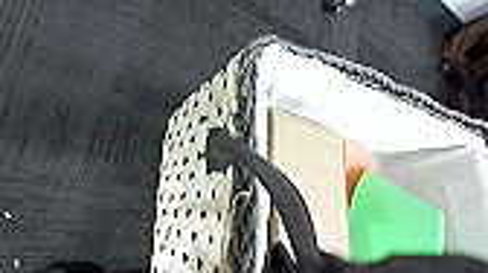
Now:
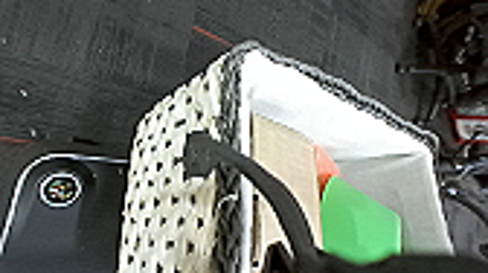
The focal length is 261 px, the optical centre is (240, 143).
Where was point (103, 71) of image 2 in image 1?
[105, 172]
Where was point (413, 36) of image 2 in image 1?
[442, 81]
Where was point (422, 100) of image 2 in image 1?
hidden
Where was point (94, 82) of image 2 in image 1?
[94, 188]
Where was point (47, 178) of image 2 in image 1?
out of view
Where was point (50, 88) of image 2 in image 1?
[41, 203]
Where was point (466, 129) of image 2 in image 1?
out of view
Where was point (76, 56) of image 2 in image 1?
[74, 160]
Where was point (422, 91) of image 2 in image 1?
hidden
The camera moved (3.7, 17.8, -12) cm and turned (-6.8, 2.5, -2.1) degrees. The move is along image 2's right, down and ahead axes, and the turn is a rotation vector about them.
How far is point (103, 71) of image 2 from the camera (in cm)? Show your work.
Match in image 1: (105, 172)
Lens distortion: small
Corrected for the turn = (105, 172) rotated by (6.8, -2.5, 2.1) degrees = (91, 136)
Disparity in y = 136 - 71 = 65 px
Pixels from centre = 136 - 143 = -7 px
Depth = (focal length * move down - pixels from centre * move ahead) / disparity = (261 * 17.8 - (-7) * (-12)) / 65 = (4645.8 - 84) / 65 = 4561.8 / 65 = 70.2 cm
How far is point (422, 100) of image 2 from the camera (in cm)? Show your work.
Match in image 1: hidden, so can't triangulate
Depth by eye ~ 179.4 cm
